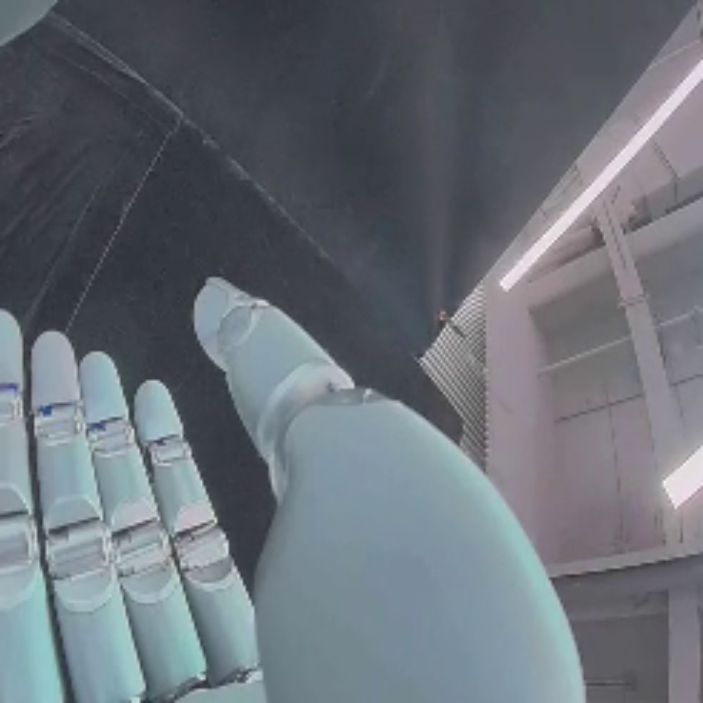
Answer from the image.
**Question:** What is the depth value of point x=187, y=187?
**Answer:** About 81.6 cm.

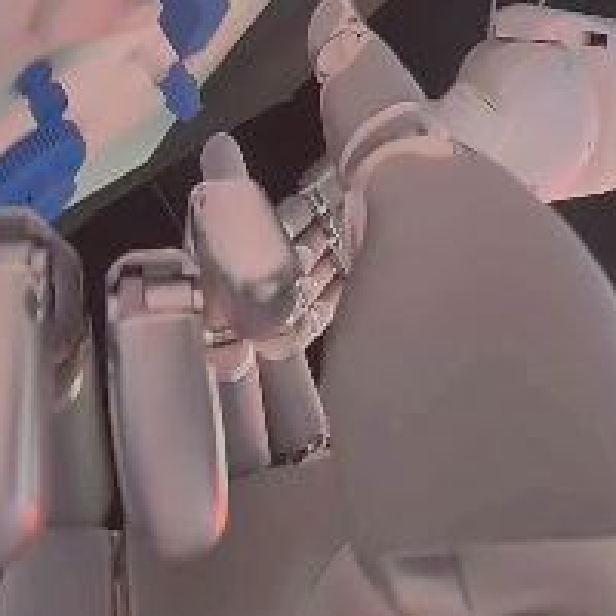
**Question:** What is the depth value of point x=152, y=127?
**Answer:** About 28.3 cm.

